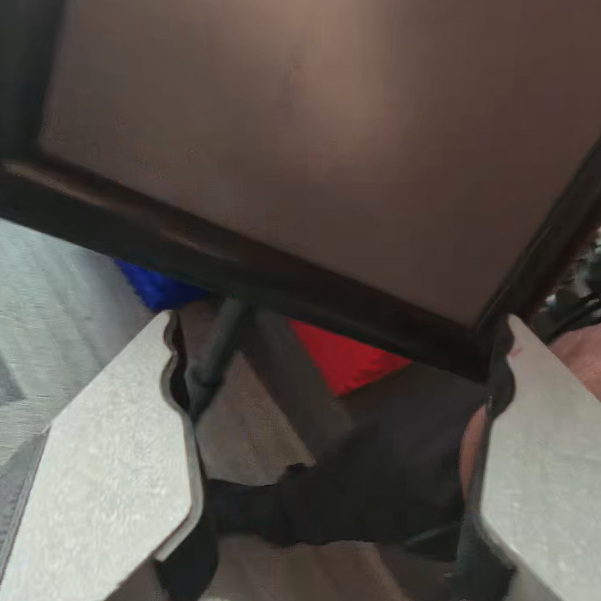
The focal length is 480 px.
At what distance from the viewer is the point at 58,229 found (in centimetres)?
17.9

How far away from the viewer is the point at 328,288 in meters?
0.212

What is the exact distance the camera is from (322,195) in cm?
19.7

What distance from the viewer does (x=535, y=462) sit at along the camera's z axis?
7.6 centimetres

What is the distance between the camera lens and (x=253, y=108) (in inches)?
7.05

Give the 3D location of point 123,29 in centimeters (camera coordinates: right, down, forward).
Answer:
(-5.2, -8.1, 16.3)

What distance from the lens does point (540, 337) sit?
1.712 metres

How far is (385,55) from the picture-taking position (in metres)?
0.179

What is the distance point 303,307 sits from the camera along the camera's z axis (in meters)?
0.209

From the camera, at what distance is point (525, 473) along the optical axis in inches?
2.90
